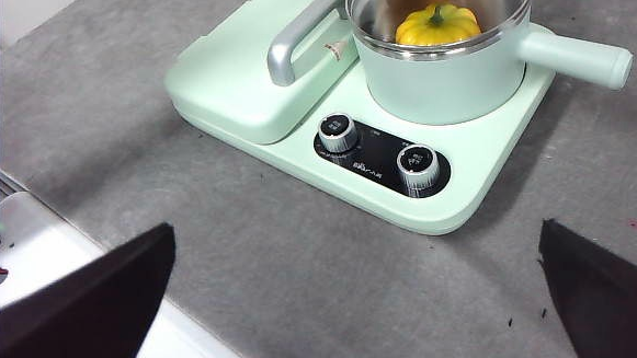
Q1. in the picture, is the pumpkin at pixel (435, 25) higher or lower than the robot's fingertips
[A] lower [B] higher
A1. [B] higher

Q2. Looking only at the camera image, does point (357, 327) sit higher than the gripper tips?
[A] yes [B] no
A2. [B] no

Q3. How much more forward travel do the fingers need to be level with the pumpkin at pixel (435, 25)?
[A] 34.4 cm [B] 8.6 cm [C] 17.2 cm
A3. [A] 34.4 cm

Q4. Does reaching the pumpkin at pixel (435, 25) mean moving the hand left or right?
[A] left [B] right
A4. [B] right

